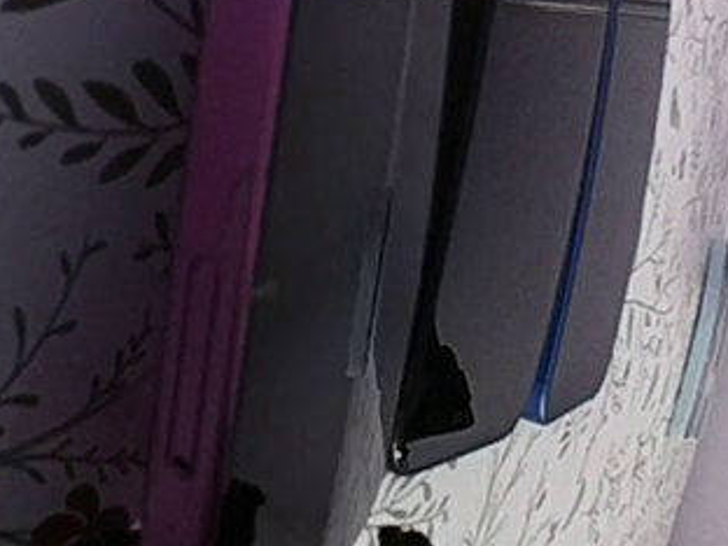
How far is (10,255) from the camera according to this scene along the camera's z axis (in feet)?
0.24

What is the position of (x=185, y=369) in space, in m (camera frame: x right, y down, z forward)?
(-0.015, 0.009, 0.068)

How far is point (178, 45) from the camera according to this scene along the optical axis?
0.09 m

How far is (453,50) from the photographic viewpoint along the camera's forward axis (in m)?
0.13

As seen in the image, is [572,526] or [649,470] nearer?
[572,526]

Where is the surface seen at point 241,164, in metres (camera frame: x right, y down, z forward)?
(-0.010, -0.009, 0.065)

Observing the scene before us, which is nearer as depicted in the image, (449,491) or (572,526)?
(449,491)

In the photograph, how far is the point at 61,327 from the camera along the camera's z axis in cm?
8.1

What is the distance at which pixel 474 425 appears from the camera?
0.557 feet

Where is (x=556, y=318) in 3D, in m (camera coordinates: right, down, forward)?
(0.051, 0.013, 0.209)

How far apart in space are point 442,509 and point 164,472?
12.9cm

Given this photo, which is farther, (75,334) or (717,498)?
(717,498)

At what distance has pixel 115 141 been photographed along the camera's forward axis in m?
0.08

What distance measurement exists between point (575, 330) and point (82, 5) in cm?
17.6

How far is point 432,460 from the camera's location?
0.507 feet

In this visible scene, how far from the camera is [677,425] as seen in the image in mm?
553

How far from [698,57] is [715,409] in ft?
1.92

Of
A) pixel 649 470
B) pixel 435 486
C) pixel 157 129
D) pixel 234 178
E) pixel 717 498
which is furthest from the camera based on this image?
pixel 717 498

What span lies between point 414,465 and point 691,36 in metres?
0.30

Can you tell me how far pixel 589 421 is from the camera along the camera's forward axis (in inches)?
12.00

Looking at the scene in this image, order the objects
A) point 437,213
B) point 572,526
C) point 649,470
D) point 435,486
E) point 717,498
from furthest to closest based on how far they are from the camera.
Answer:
point 717,498 → point 649,470 → point 572,526 → point 435,486 → point 437,213

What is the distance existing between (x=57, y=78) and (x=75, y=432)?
4.0 centimetres
